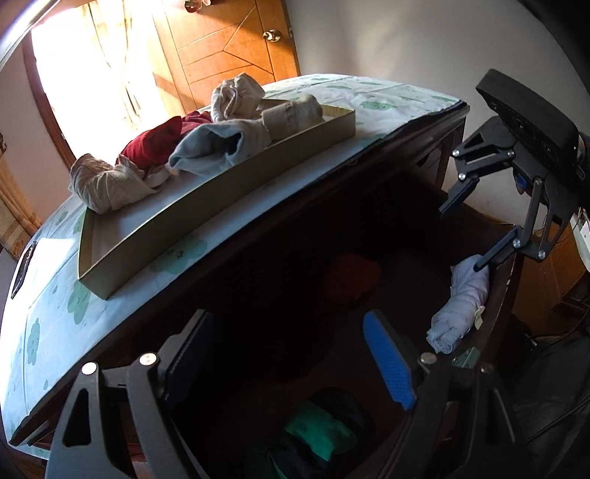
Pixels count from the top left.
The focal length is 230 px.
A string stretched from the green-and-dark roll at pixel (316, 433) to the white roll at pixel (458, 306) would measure 178 mm.
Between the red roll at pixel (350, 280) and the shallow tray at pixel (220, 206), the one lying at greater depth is the red roll.
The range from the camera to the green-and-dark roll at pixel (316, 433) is 134 mm.
